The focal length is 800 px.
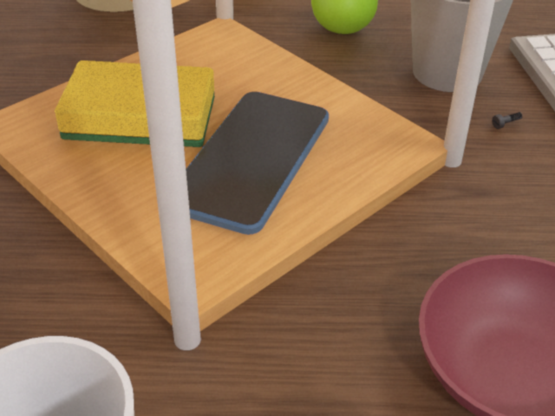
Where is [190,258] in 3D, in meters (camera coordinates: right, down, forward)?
(-0.045, 0.026, 0.419)

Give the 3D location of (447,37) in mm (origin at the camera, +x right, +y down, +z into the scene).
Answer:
(133, -133, 625)

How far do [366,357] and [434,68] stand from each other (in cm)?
28.7

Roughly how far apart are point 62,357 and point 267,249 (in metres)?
0.19

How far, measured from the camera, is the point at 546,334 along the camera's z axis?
0.47 m

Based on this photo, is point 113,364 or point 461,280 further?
point 461,280

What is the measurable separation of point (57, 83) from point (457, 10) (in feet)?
1.07

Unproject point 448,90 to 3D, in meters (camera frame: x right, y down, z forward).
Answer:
(0.142, -0.098, 0.664)

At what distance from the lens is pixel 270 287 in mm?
501

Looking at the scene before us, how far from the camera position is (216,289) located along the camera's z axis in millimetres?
481

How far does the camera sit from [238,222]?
0.51 meters

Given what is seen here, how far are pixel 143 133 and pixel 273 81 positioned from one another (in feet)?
0.41

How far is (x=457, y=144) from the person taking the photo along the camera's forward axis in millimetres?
577

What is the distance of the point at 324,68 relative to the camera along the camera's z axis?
69.0cm

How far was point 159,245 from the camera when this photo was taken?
50.8 centimetres

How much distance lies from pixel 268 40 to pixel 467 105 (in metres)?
0.21

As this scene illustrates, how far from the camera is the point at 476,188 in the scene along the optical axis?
573 millimetres

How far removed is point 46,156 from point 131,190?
7.4 cm

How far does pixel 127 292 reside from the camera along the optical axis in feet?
1.63
